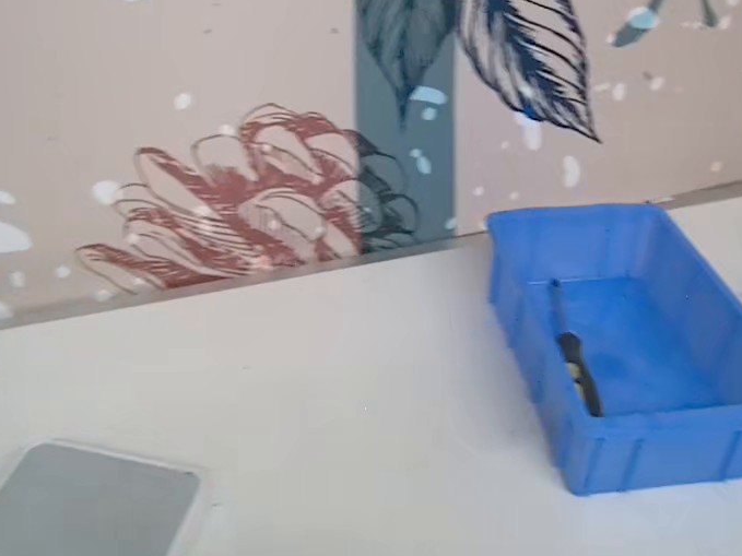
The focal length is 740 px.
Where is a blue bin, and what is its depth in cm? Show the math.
Location: (673, 353)
Endpoints: (596, 205), (707, 481)
Size in the image = sqrt((707 - 596)^2 + (481 - 205)^2) = 297 px
Real size ≈ 20.4 cm
Depth = focal length * real size / size in the image = 740 * 20.4 / 297 = 50.8 cm
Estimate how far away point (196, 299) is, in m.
0.536
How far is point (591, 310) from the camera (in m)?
0.529
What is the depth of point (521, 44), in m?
0.589
